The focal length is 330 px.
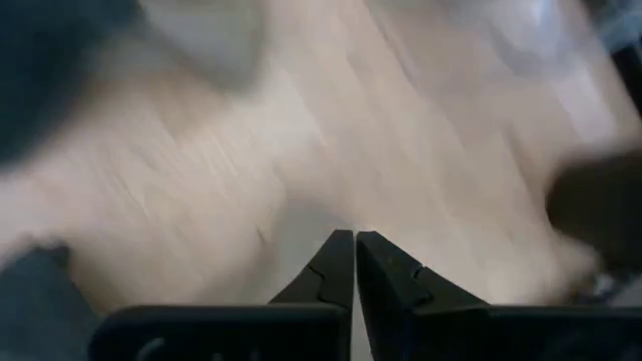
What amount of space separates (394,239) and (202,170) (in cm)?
16.2

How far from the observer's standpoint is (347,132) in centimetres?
25.9

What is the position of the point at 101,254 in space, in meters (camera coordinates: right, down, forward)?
(-0.162, 0.051, 0.235)

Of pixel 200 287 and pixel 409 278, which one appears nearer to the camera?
pixel 409 278

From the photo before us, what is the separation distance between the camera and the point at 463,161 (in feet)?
0.906

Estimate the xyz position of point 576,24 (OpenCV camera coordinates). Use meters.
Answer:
(0.223, -0.140, 0.284)

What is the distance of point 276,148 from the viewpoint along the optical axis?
0.822 feet

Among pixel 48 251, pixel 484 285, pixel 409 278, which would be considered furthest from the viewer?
pixel 484 285

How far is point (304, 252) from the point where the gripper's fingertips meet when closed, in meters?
0.155

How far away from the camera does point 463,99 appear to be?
0.271m

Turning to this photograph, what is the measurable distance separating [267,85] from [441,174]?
0.523 ft

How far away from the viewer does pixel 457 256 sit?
0.279 metres

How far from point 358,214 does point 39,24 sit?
9.09 inches

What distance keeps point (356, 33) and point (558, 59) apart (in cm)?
18.2

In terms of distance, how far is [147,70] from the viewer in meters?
0.233

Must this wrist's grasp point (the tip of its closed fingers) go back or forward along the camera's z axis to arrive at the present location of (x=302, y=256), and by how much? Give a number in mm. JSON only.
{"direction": "forward", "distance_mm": 148}

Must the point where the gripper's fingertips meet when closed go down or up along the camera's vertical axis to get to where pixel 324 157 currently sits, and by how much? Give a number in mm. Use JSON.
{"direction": "up", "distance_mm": 39}

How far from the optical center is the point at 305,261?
258 mm

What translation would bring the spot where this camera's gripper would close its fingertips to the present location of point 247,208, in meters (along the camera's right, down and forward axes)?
(-0.069, 0.000, 0.140)

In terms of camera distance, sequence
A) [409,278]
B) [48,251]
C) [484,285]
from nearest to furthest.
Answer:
[409,278], [48,251], [484,285]

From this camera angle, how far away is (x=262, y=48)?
0.805 ft

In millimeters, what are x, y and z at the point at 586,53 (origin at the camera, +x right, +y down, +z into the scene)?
(234, -116, 287)

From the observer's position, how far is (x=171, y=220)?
0.241m

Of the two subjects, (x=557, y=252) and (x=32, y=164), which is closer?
(x=32, y=164)

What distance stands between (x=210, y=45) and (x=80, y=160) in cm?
12.5

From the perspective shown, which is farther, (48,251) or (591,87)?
(591,87)

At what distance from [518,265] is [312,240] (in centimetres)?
18.8
